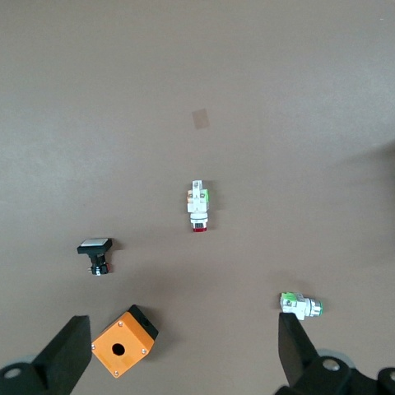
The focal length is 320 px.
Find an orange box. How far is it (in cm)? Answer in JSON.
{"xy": [124, 340], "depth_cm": 51.1}
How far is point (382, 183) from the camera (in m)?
0.505
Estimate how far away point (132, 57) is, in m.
0.525
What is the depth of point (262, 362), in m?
0.559
